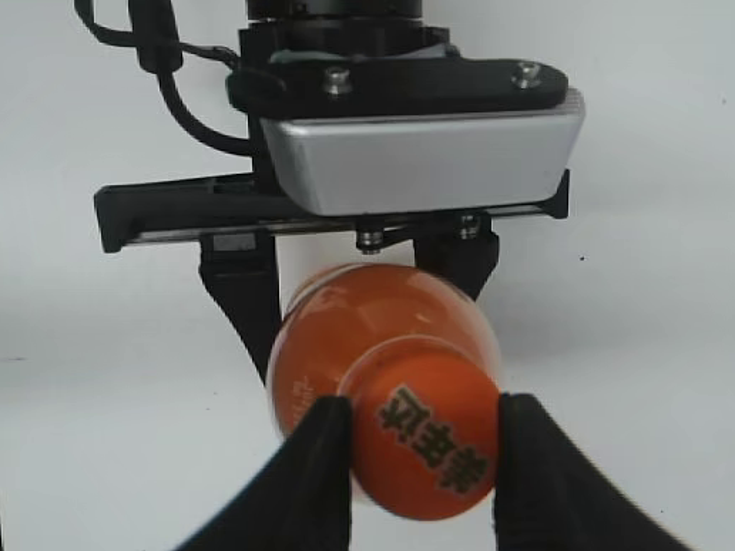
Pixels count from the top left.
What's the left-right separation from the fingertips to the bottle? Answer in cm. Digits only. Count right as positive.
-0.8
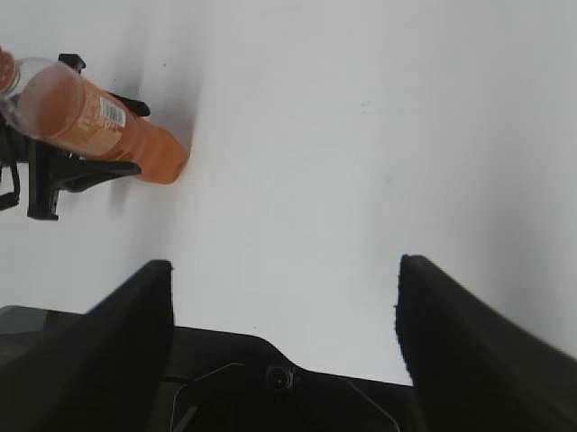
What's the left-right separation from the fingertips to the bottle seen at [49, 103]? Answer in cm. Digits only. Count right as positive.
-16.6
